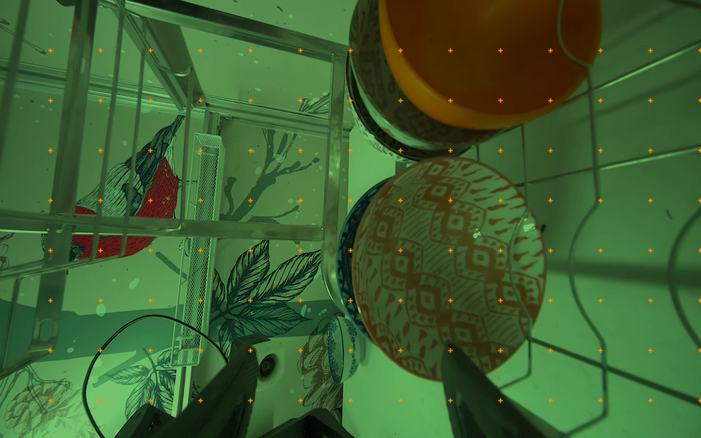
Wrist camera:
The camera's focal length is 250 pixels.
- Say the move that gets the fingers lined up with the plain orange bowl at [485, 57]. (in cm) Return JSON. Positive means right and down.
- {"right_cm": 7.8, "down_cm": -10.0}
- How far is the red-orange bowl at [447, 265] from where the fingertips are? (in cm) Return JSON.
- {"estimate_cm": 11.8}
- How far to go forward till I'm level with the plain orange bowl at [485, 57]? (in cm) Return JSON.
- {"estimate_cm": 9.7}
